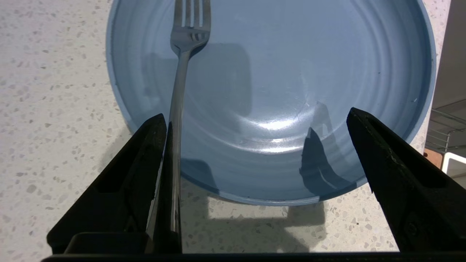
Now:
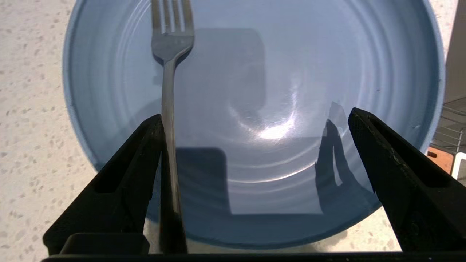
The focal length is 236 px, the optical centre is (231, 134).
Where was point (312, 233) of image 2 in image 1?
[335, 189]
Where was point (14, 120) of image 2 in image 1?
[58, 94]
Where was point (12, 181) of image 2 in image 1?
[55, 149]
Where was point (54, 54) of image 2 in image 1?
[95, 37]
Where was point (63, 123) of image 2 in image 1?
[103, 98]
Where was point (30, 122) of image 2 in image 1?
[72, 97]
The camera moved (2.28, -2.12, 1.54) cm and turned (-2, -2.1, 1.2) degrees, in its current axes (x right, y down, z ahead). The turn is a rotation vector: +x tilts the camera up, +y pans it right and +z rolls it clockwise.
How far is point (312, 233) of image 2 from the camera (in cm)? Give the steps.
Match in image 1: (335, 189)
Lens distortion: small
Corrected for the turn = (335, 189) rotated by (2, 2.1, -1.2) degrees = (346, 179)
Disparity in y = 179 - 233 = -54 px
Pixels from centre = 179 - 134 = 45 px
Depth = (focal length · move down - pixels from centre · move ahead) / disparity = (236 · (-2.12) - 45 · 1.54) / (-54) = (-500.32 - 69.3) / (-54) = -569.62 / (-54) = 10.5 cm
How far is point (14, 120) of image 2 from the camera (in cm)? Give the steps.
Match in image 1: (58, 94)
Lens distortion: small
Corrected for the turn = (58, 94) rotated by (2, 2.1, -1.2) degrees = (69, 90)
Disparity in x = 69 - 14 = 55 px
Pixels from centre = 69 - 231 = -162 px
Depth = (focal length · move right - pixels from centre · move ahead) / disparity = (236 · 2.28 - (-162) · 1.54) / 55 = (538.08 - (-249.48)) / 55 = 787.56 / 55 = 14.3 cm
